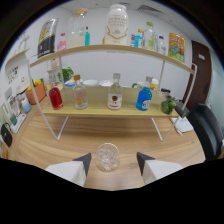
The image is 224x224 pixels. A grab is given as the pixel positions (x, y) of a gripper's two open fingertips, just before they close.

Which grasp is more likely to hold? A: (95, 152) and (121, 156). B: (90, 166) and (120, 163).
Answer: A

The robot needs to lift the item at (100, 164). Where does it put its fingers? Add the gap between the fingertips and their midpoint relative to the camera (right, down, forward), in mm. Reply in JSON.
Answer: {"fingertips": [[93, 158], [122, 158]], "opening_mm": 89, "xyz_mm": [-13, 142, 240]}

